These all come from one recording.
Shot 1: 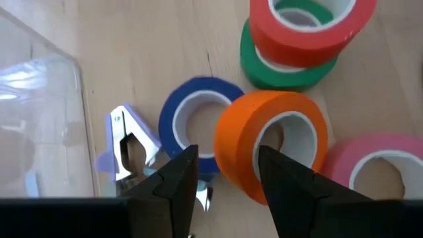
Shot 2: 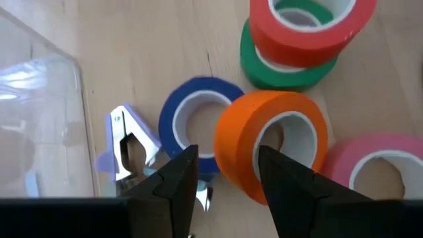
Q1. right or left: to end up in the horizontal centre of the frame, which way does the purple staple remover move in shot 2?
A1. right

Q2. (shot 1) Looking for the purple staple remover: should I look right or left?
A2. left

